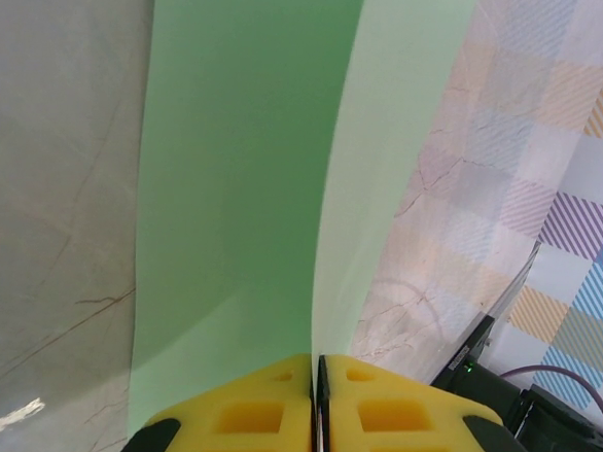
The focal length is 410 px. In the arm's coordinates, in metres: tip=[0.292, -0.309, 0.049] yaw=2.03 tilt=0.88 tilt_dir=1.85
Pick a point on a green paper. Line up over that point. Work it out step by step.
Green paper: pixel (240, 179)
Going straight down, the gripper lands at: (237, 315)
Offset right in the image ≈ 0.006 m
Offset up in the image ≈ 0.038 m
Image right, in the arm's axes = (cos(yaw), sin(yaw)) = (cos(2.03), sin(2.03)) = (-0.443, 0.896)
Image up, in the arm's axes = (-sin(yaw), cos(yaw)) = (-0.896, -0.443)
Move = offset right · image right + offset up · image up = 0.006 · (-0.443, 0.896) + 0.038 · (-0.896, -0.443) = (-0.037, -0.011) m
Target = tip + move = (0.292, -0.309) + (-0.037, -0.011) = (0.255, -0.320) m
Distance to move = √((-0.037)² + (-0.011)²) = 0.039 m
Lined up already (within 0.02 m)? 0.039 ≥ 0.02, so no
